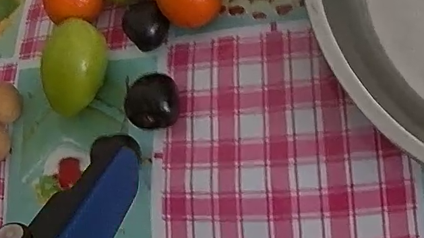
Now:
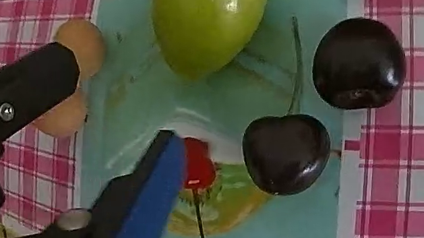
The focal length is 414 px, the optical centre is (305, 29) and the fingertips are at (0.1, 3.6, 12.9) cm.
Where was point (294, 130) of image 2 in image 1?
[117, 144]
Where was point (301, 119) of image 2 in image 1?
[121, 137]
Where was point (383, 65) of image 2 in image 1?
[161, 101]
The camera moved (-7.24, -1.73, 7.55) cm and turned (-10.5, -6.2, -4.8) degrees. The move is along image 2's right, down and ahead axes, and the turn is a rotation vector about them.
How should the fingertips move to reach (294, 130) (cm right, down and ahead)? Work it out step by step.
In image 1: (117, 144)
Lens distortion: too large to triangulate
Depth ≈ 12.1 cm
Right of the camera = (x − centre x) × depth ÷ focal length = (294 − 305) × 12.1 ÷ 414 = -0.3 cm
Down from the camera = (y − centre y) × depth ÷ focal length = (130 − 29) × 12.1 ÷ 414 = 3.0 cm
Offset = (right, down, depth) − fingertips = (-0.3, 3.0, 12.1) − (0.1, 3.6, 12.9) = (-0.4, -0.6, -0.8) cm
Between the fingers? yes
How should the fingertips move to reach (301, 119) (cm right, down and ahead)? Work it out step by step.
In image 1: (121, 137)
Lens distortion: too large to triangulate
Depth ≈ 12.5 cm
Right of the camera = (x − centre x) × depth ÷ focal length = (301 − 305) × 12.5 ÷ 414 = -0.1 cm
Down from the camera = (y − centre y) × depth ÷ focal length = (119 − 29) × 12.5 ÷ 414 = 2.7 cm
Offset = (right, down, depth) − fingertips = (-0.1, 2.7, 12.5) − (0.1, 3.6, 12.9) = (-0.2, -0.9, -0.4) cm
Between the fingers? yes
